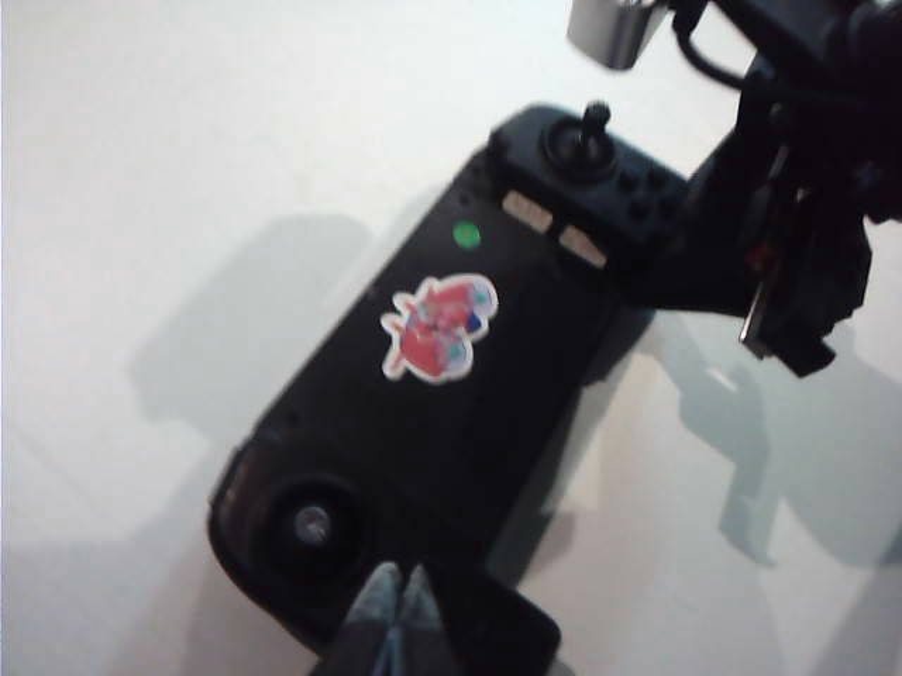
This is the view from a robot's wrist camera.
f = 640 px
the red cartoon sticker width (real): 1.4 inches
